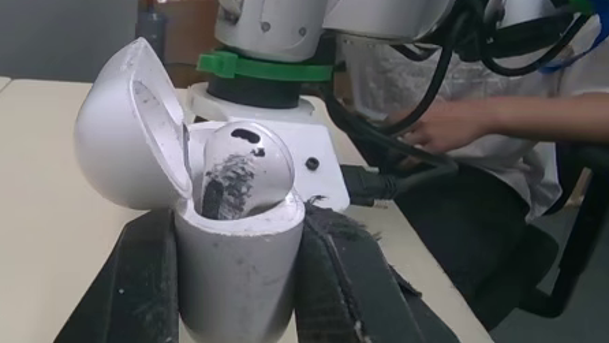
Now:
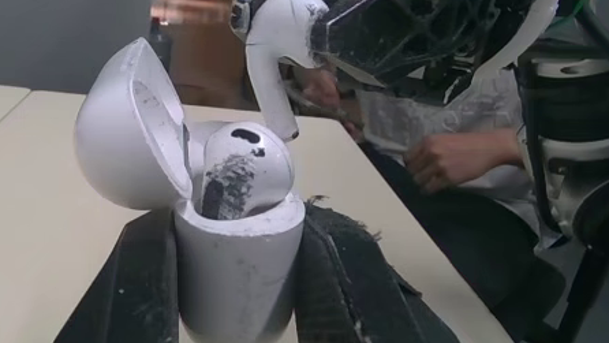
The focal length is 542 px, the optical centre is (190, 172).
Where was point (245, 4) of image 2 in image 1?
moved
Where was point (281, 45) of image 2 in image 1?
moved
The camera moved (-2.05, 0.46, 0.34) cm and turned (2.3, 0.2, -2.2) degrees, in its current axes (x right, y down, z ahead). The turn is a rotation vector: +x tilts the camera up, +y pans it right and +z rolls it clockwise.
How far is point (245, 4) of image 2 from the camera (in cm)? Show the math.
Same point in image 1: it moved, so can't triangulate
Depth by eye ~ 11.5 cm
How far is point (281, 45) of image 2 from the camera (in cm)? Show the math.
Same point in image 1: it moved, so can't triangulate
Depth by eye ~ 10.6 cm
